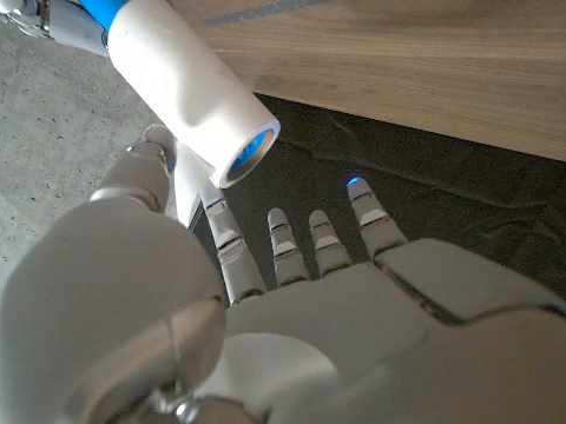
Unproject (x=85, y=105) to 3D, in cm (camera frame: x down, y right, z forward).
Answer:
(-26.4, -53.4, 66.0)

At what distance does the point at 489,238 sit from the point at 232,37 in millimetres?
566

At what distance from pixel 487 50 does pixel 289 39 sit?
0.28 metres

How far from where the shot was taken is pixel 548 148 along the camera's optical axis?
1.162 ft

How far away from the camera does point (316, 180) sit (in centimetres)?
60.0

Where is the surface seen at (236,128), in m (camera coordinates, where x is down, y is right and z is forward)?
(-0.040, -0.025, 0.136)

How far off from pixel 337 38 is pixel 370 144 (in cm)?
21.0

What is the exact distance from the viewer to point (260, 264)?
2.069 ft

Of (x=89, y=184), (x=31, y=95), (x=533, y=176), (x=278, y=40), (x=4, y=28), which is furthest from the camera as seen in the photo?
(x=89, y=184)

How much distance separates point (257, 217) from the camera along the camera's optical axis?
0.69 m

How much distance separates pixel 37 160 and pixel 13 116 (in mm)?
106

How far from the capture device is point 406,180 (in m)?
0.47

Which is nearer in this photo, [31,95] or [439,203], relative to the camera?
[439,203]

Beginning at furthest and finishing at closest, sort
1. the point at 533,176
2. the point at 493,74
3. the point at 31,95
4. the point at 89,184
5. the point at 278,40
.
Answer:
the point at 89,184
the point at 31,95
the point at 278,40
the point at 533,176
the point at 493,74

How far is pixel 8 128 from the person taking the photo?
57.7cm

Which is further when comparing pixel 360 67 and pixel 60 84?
pixel 60 84

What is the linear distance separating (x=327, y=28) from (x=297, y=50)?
100 millimetres

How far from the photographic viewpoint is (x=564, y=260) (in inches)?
12.87

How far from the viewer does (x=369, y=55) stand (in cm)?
38.1

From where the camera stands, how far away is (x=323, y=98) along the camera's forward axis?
0.59m

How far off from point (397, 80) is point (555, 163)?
0.690ft

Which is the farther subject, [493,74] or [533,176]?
[533,176]

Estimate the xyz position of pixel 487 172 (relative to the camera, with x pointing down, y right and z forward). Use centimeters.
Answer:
(-5.0, 28.2, 40.1)
